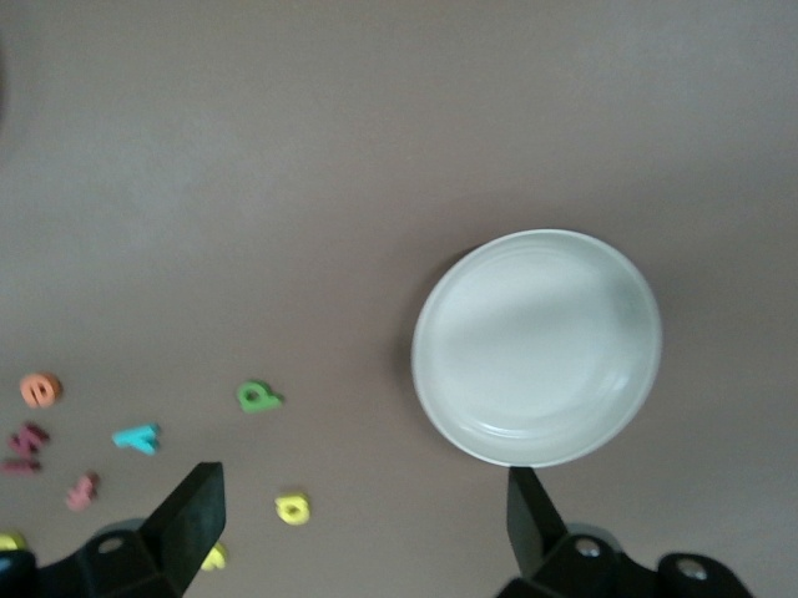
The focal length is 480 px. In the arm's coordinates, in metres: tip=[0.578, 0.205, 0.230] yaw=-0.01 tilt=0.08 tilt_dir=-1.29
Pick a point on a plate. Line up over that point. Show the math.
Plate: at (539, 335)
Spot straight below the gripper: (379, 318)
Offset right in the image ≈ 0.131 m
Offset up in the image ≈ -0.016 m
Image right, in the arm's axes = (cos(yaw), sin(yaw)) = (cos(-0.01), sin(-0.01)) = (1.000, -0.010)
Image up, in the arm's axes = (-sin(yaw), cos(yaw)) = (0.010, 1.000)
Move = offset right × image right + offset up × image up = 0.131 × (1.000, -0.010) + (-0.016) × (0.010, 1.000) = (0.131, -0.017) m
New position = tip + move = (0.578, 0.205) + (0.131, -0.017) = (0.709, 0.188) m
Length of the move = √(0.131² + (-0.017)²) = 0.132 m
Lined up before the move (within 0.02 m)? 0.132 ≥ 0.02, so no
